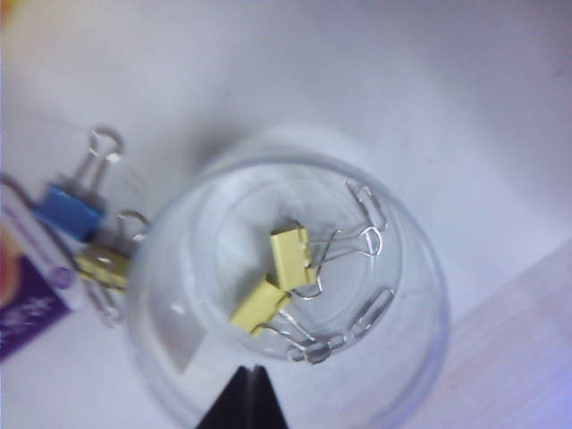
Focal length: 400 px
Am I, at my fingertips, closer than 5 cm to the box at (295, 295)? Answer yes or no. no
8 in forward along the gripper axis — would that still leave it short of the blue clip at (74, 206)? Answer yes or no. no
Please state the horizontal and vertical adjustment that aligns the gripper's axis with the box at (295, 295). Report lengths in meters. right: 0.009, down: 0.045
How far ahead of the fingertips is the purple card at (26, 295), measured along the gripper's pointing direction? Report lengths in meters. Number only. 0.082
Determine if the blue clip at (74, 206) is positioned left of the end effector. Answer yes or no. yes
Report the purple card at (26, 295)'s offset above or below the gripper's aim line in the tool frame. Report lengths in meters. down: 0.045
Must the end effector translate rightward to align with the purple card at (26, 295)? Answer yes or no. no
